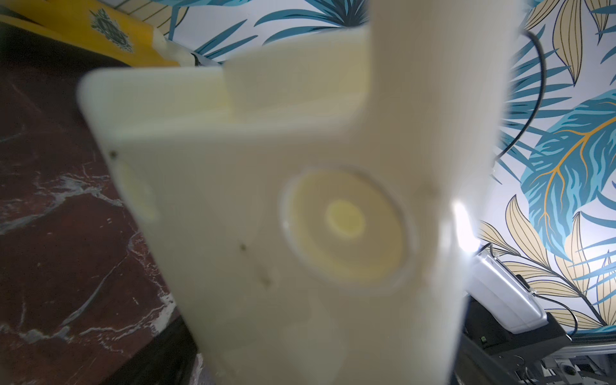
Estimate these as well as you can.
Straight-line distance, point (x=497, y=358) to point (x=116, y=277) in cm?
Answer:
50.6
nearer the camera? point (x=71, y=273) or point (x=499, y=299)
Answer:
point (x=71, y=273)
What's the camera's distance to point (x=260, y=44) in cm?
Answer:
47.8
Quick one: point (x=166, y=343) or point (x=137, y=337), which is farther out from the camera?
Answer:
point (x=137, y=337)
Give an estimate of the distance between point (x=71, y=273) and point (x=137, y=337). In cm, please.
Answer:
7.5
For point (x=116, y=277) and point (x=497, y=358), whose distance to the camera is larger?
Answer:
point (x=497, y=358)
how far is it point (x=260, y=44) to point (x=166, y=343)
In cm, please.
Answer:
54.2
